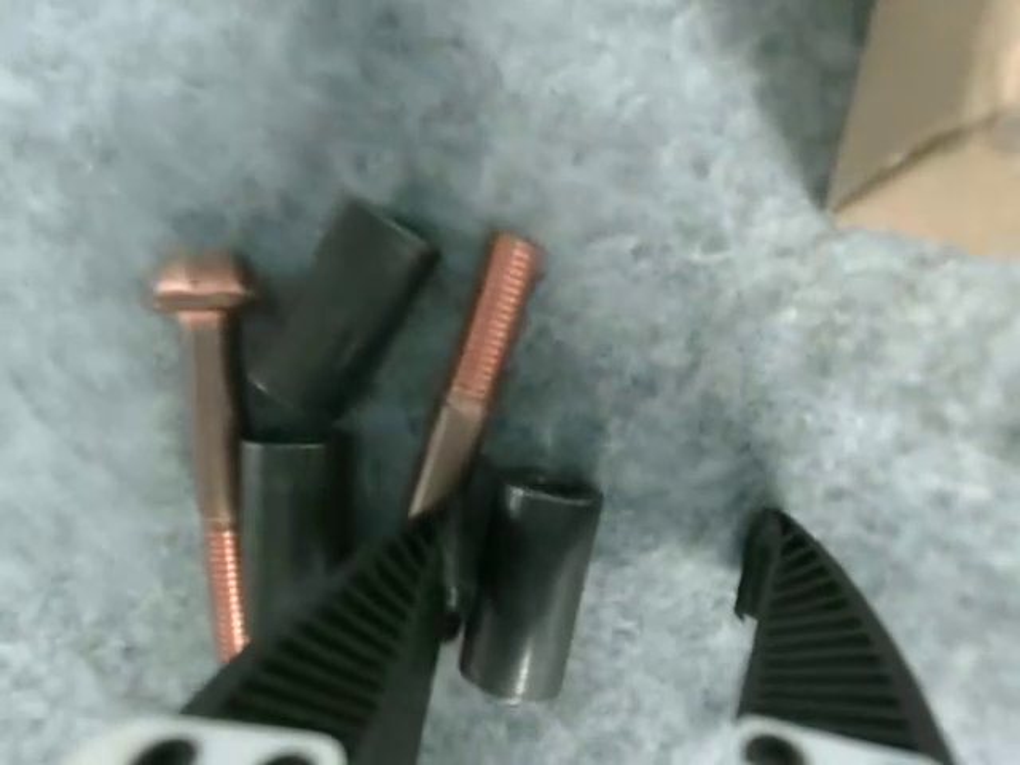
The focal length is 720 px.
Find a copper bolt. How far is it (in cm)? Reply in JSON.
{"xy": [512, 271], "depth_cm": 11.1}
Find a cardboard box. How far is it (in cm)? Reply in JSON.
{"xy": [929, 152], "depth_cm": 7.0}
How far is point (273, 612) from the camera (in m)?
0.114
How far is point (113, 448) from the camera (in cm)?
12.9
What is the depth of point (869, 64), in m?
0.098
